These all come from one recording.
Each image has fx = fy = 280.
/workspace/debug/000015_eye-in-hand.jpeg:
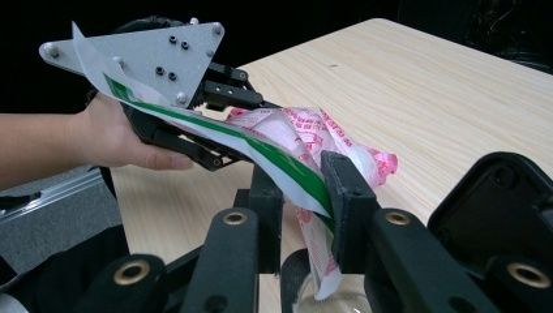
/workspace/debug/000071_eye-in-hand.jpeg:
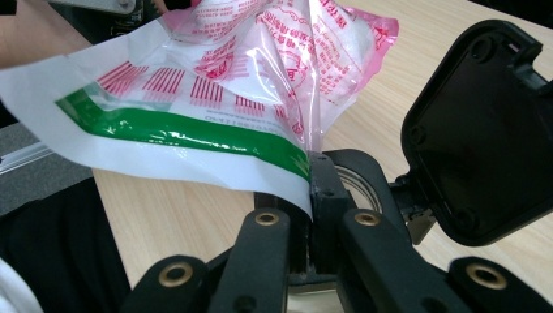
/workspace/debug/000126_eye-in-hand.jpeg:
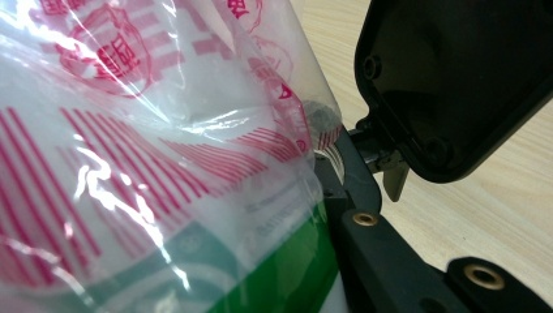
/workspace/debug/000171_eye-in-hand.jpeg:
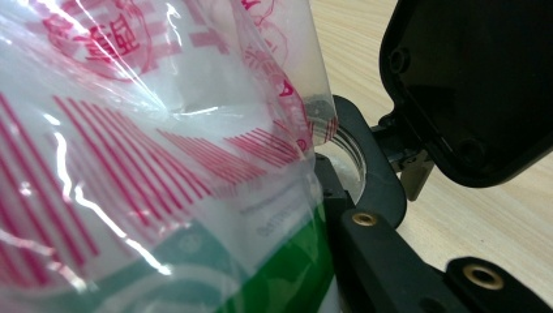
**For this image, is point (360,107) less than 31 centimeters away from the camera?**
yes

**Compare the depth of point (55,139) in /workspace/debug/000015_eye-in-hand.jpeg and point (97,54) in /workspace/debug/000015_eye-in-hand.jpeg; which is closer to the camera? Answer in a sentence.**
Weighing point (55,139) in /workspace/debug/000015_eye-in-hand.jpeg against point (97,54) in /workspace/debug/000015_eye-in-hand.jpeg for camera distance, the nearer is point (97,54) in /workspace/debug/000015_eye-in-hand.jpeg.

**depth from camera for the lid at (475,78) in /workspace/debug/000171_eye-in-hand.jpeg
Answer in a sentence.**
The lid at (475,78) in /workspace/debug/000171_eye-in-hand.jpeg is at a depth of 8.5 centimeters.

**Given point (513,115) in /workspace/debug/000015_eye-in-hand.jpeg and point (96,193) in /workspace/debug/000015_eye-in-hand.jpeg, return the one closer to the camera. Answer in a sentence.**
Checking point (513,115) in /workspace/debug/000015_eye-in-hand.jpeg against point (96,193) in /workspace/debug/000015_eye-in-hand.jpeg, the one with less depth is point (513,115) in /workspace/debug/000015_eye-in-hand.jpeg.

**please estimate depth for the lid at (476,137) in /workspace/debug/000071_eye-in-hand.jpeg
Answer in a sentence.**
The lid at (476,137) in /workspace/debug/000071_eye-in-hand.jpeg appears at a camera distance of 11.6 centimeters.

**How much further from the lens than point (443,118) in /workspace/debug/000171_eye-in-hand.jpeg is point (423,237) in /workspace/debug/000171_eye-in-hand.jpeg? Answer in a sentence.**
The difference in camera distance, point (423,237) in /workspace/debug/000171_eye-in-hand.jpeg minus point (443,118) in /workspace/debug/000171_eye-in-hand.jpeg, is 7.4 centimeters.

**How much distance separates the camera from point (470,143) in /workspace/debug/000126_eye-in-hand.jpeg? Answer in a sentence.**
Looking through the camera, point (470,143) in /workspace/debug/000126_eye-in-hand.jpeg is about 8.4 centimeters away.

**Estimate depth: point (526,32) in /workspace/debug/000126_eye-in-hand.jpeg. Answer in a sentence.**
The range from the camera to point (526,32) in /workspace/debug/000126_eye-in-hand.jpeg is 6.6 centimeters.

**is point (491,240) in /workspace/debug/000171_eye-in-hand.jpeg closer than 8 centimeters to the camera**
no

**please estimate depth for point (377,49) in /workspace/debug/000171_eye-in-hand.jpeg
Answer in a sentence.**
By my estimate, point (377,49) in /workspace/debug/000171_eye-in-hand.jpeg is 28.0 centimeters from the camera.

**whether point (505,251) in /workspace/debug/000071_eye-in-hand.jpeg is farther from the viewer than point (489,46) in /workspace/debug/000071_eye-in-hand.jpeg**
yes

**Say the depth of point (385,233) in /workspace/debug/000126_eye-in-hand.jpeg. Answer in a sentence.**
The image puts point (385,233) in /workspace/debug/000126_eye-in-hand.jpeg at a depth of 6.5 centimeters.

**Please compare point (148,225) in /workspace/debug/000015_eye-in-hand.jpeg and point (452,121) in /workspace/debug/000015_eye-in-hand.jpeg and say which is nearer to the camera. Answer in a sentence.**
Comparing how far point (148,225) in /workspace/debug/000015_eye-in-hand.jpeg and point (452,121) in /workspace/debug/000015_eye-in-hand.jpeg are from the camera, the nearer is point (148,225) in /workspace/debug/000015_eye-in-hand.jpeg.

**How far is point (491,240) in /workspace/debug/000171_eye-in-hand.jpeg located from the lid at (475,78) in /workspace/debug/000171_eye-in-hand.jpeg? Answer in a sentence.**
Going straight from point (491,240) in /workspace/debug/000171_eye-in-hand.jpeg to the lid at (475,78) in /workspace/debug/000171_eye-in-hand.jpeg covers 13.1 centimeters.

